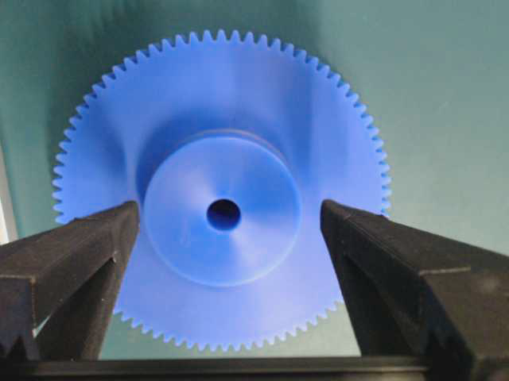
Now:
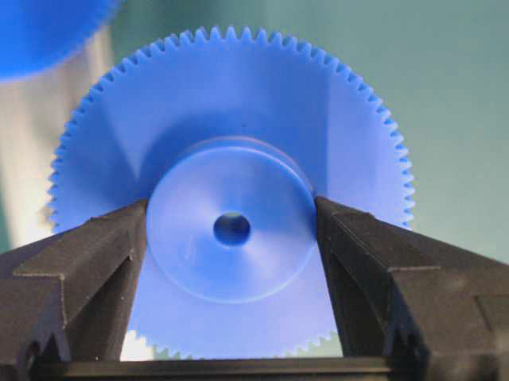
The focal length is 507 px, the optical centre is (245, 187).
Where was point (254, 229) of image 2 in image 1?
moved
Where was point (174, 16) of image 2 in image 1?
out of view
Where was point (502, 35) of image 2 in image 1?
out of view
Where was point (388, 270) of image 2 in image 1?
on the gripper
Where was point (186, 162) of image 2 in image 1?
moved
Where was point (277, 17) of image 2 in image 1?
out of view
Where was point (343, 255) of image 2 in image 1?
on the gripper
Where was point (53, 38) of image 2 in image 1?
out of view
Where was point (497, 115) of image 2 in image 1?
out of view
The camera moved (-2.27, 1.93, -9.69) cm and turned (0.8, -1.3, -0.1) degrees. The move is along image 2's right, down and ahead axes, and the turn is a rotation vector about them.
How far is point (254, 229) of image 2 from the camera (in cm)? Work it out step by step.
In image 1: it moved, so can't triangulate
Estimated depth ≈ 16.2 cm
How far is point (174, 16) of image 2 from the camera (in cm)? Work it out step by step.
In image 1: out of view, so can't triangulate
Estimated depth ≈ 27.5 cm
